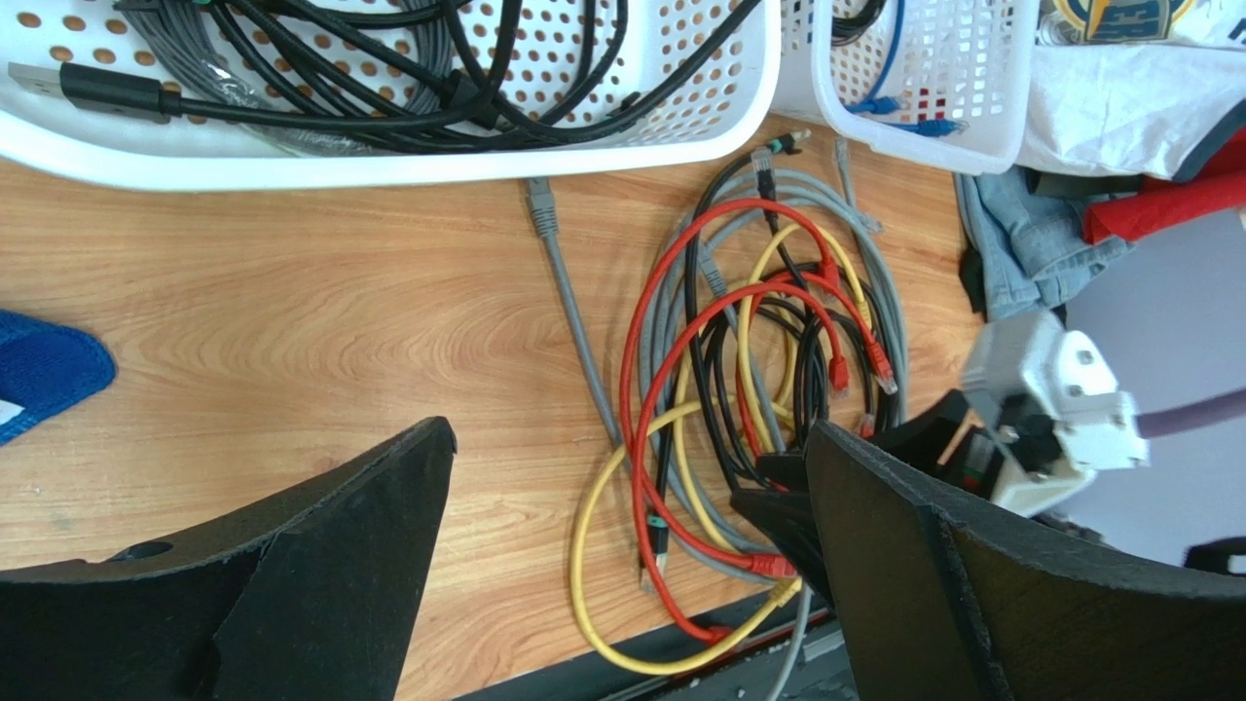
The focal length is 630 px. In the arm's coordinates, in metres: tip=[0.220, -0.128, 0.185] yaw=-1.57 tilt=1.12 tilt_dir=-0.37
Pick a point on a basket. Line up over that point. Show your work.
Basket: pixel (54, 147)
Going straight down, the gripper lands at: (398, 431)
Gap right in the image ~ -0.118 m
Gap up in the image ~ 0.073 m
Image right, in the arm's axes = (cos(yaw), sin(yaw)) = (cos(-1.57), sin(-1.57)) = (0.001, -1.000)
Image up, in the arm's axes = (-sin(yaw), cos(yaw)) = (1.000, 0.001)
Move = gap right * image right + gap up * image up = -0.118 * (0.001, -1.000) + 0.073 * (1.000, 0.001) = (0.073, 0.118) m
Target = tip + move = (0.220, -0.128) + (0.073, 0.118) = (0.293, -0.010) m
Length of the move = sqrt(0.073**2 + 0.118**2) = 0.139 m
Lined up already (within 0.02 m)? 0.139 >= 0.02, so no
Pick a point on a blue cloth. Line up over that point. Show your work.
Blue cloth: pixel (58, 368)
Going straight down, the gripper lands at: (398, 431)
Gap right in the image ~ -0.121 m
Gap up in the image ~ 0.020 m
Image right, in the arm's axes = (cos(yaw), sin(yaw)) = (cos(-1.57), sin(-1.57)) = (0.001, -1.000)
Image up, in the arm's axes = (-sin(yaw), cos(yaw)) = (1.000, 0.001)
Move = gap right * image right + gap up * image up = -0.121 * (0.001, -1.000) + 0.020 * (1.000, 0.001) = (0.020, 0.121) m
Target = tip + move = (0.220, -0.128) + (0.020, 0.121) = (0.240, -0.007) m
Length of the move = sqrt(0.020**2 + 0.121**2) = 0.123 m
Lined up already (within 0.02 m)? 0.123 >= 0.02, so no
